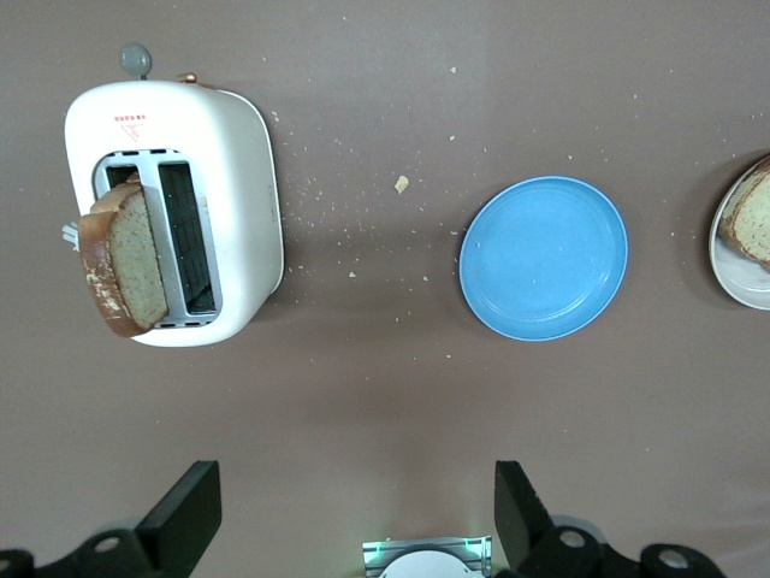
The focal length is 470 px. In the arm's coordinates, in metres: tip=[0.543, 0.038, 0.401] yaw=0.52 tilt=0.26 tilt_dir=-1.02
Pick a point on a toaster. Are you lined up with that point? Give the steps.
Toaster: pixel (235, 181)
Where the gripper would land: (376, 228)
Gap right in the picture: about -0.114 m
Gap up in the picture: about 0.072 m
Picture right, in the arm's axes = (cos(yaw), sin(yaw)) = (cos(0.52), sin(0.52)) = (0.868, 0.497)
Picture up, in the arm's axes = (-sin(yaw), cos(yaw)) = (-0.497, 0.868)
Move = gap right * picture right + gap up * picture up = -0.114 * (0.868, 0.497) + 0.072 * (-0.497, 0.868) = (-0.135, 0.006) m
Target = tip + move = (0.543, 0.038) + (-0.135, 0.006) = (0.408, 0.044) m
Length of the move = sqrt((-0.135)^2 + 0.006^2) = 0.135 m
Lined up (within 0.02 m)? 0.135 >= 0.02, so no
